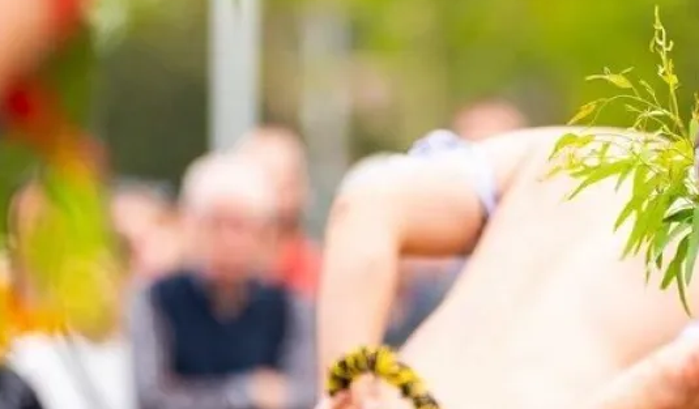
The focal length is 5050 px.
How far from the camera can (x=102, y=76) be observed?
3.57 meters

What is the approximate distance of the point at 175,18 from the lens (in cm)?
6832

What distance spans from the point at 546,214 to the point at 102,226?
20.4 ft

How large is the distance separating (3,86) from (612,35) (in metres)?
40.7

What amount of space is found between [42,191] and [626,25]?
39.9m

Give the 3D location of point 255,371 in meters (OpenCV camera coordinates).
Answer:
(-0.34, 0.61, 18.50)

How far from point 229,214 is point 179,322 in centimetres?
43

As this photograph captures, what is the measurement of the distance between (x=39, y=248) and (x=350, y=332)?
6.18m

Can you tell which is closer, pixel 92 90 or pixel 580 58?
pixel 92 90

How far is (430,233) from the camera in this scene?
10054mm

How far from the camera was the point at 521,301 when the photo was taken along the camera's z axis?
31.6 ft

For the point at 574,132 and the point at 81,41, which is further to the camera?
the point at 574,132

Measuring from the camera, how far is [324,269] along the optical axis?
999 centimetres

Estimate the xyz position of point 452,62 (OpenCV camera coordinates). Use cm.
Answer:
(127, -175, 6220)

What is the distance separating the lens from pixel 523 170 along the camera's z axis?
1004 centimetres

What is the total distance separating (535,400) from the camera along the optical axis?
950cm

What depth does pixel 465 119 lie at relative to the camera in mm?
22296

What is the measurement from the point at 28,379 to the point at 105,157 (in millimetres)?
13447

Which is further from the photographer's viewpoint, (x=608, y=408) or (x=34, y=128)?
(x=608, y=408)

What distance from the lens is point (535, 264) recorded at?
974 centimetres

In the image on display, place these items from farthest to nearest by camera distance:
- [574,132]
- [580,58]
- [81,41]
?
[580,58], [574,132], [81,41]

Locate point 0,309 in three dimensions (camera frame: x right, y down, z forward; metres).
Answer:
(-0.26, 0.08, 3.83)

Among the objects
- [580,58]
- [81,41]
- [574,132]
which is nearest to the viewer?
[81,41]
